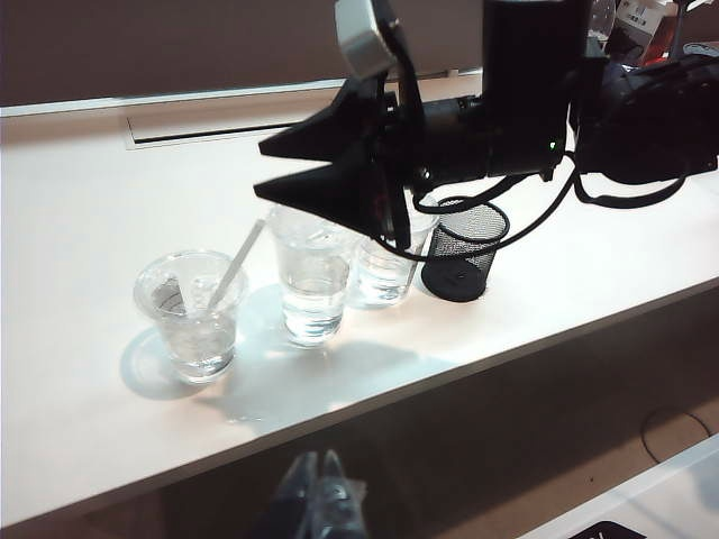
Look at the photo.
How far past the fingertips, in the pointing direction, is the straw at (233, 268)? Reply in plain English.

Roughly 13.1 in.

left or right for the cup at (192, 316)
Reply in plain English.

Easy: left.

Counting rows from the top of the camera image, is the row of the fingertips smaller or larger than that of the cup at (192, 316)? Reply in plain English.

The row number is larger for the fingertips.

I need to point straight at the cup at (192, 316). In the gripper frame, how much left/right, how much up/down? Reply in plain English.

Aligning the claw with the cup at (192, 316) in the end effector's frame takes 5.6 in to the left and 6.4 in down.

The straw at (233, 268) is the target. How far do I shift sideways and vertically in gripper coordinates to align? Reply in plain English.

It's 4.5 in to the left and 5.5 in down in the gripper's frame.

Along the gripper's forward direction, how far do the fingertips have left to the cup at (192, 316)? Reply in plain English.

11.5 in along the approach axis.

